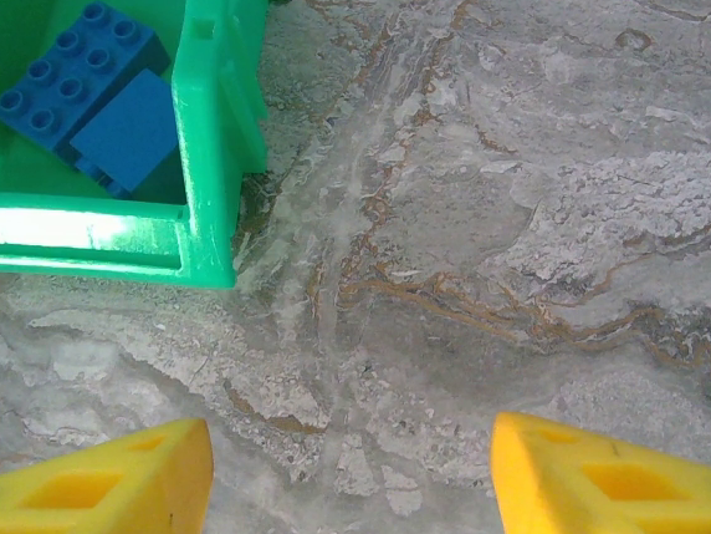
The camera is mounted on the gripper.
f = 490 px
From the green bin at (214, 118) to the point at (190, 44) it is 0.019 metres.
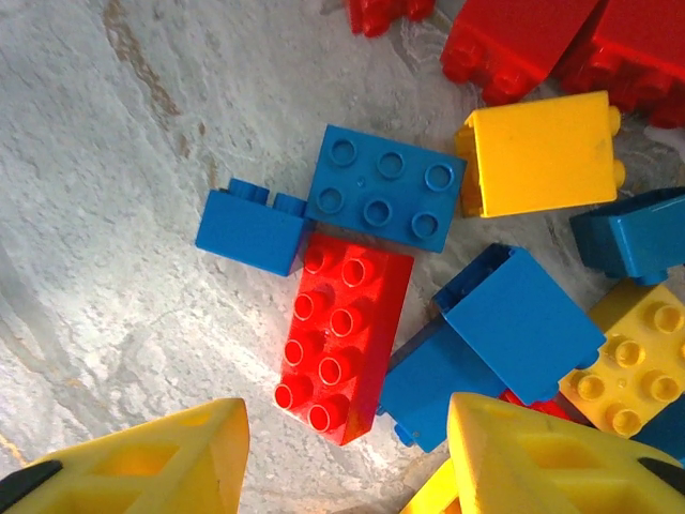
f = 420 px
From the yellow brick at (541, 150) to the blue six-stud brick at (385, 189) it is 0.047 metres.
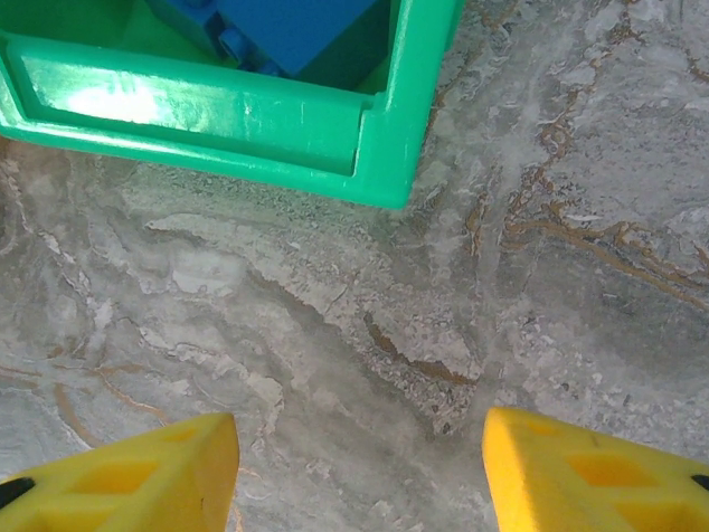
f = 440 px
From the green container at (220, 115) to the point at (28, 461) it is 0.127 metres.
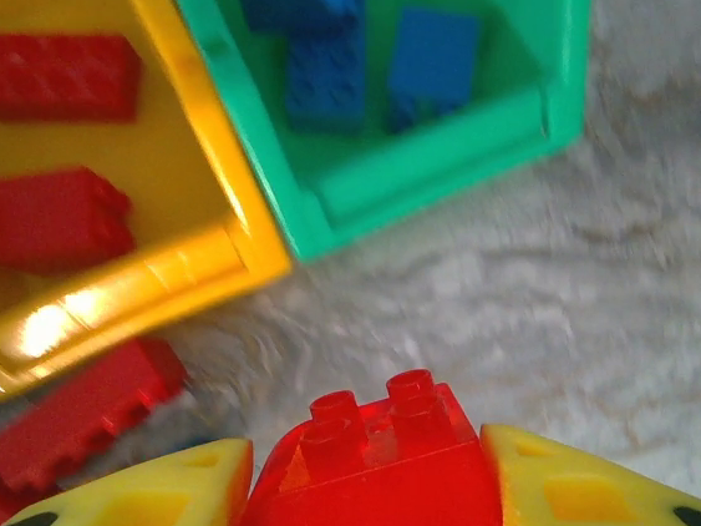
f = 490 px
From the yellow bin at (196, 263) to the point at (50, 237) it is 0.058 metres.
